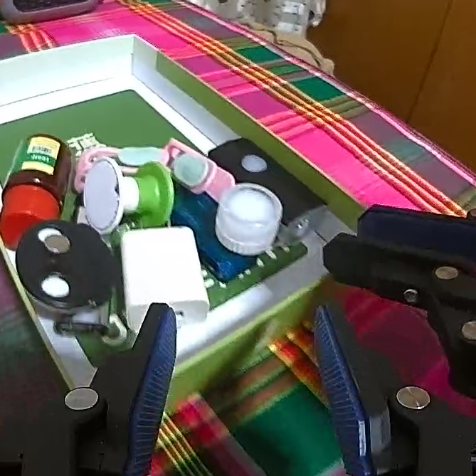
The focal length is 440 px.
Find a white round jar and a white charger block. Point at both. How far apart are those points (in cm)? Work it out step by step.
White round jar: at (249, 220), depth ≈ 18.1 cm
White charger block: at (164, 270), depth ≈ 17.3 cm
Gap in the image plane ≈ 4.0 cm
Depth gap = 18.1 − 17.3 = 0.8 cm
Distance = √(gap in the image plane² + depth gap²) = √(4.0² + 0.8²) = 4.1 cm
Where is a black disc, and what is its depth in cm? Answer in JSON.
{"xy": [62, 262], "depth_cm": 16.0}
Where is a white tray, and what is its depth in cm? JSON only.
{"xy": [45, 74], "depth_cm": 28.2}
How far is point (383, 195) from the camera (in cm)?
26.5
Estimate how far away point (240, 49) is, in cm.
40.3
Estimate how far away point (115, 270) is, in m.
0.17
